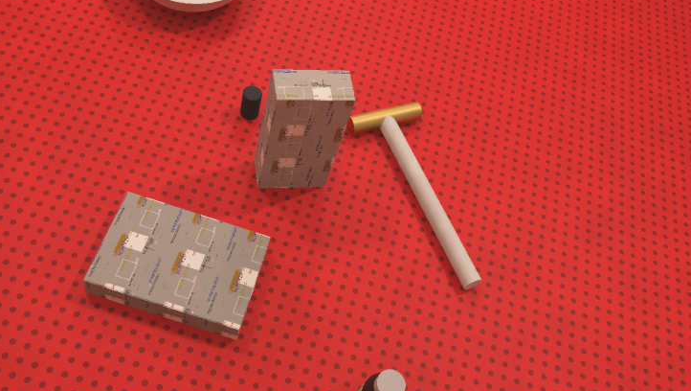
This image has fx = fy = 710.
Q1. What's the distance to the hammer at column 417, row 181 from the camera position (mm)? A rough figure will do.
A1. 964 millimetres

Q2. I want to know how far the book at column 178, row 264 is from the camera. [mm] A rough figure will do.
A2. 816 millimetres

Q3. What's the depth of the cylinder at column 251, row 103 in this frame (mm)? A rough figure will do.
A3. 953 millimetres

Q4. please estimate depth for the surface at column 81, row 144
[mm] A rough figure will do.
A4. 908 millimetres

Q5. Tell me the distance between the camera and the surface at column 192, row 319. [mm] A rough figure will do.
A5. 799 millimetres

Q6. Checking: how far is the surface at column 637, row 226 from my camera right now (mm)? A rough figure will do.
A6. 1036 millimetres

